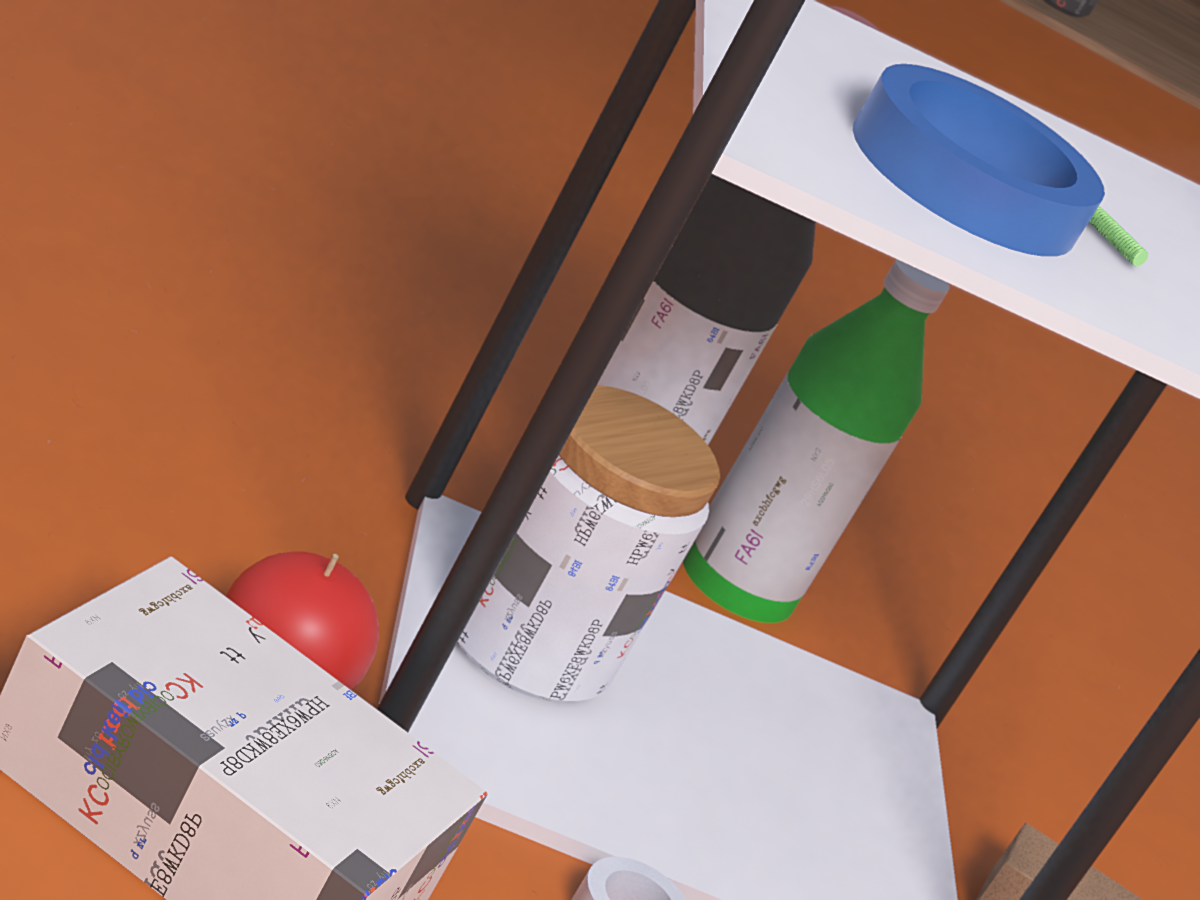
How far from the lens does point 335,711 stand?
1008 mm

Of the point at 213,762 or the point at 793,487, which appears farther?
the point at 793,487

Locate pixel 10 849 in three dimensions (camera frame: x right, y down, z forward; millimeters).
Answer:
(-218, 147, 955)

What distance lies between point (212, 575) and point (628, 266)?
29.4 centimetres

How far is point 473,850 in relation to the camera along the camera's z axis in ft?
3.535

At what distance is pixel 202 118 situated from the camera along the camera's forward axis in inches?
60.13

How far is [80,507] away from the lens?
1151 mm

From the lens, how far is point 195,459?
4.018 ft

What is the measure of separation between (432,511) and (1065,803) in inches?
14.19

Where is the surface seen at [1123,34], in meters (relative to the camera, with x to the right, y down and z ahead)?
(0.529, -0.420, 2.615)

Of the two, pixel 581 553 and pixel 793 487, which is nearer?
pixel 581 553

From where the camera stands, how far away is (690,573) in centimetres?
134.3

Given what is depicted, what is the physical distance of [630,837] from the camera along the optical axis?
1119 millimetres

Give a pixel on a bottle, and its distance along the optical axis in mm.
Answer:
[816, 451], 1287 mm

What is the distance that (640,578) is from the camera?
1140 millimetres

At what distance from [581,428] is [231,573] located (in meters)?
0.174

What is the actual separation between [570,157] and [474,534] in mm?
743

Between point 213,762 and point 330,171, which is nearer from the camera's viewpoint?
point 213,762
